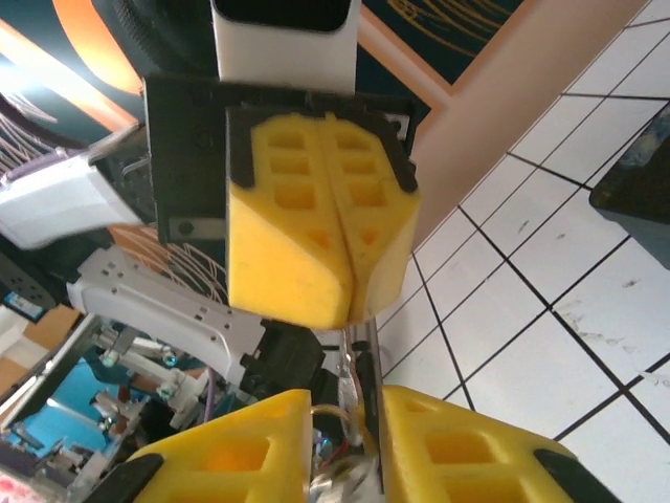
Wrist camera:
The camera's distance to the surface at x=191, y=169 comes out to 14.8 cm.
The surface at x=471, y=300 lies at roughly 43.9 cm from the camera.
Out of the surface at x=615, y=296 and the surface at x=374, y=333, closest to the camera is the surface at x=615, y=296.
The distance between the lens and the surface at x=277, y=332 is 44.4 cm.
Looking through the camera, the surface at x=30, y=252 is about 37.6 cm away.
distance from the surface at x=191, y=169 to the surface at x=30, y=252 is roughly 32.4 cm
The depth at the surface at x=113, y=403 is 321.2 cm.
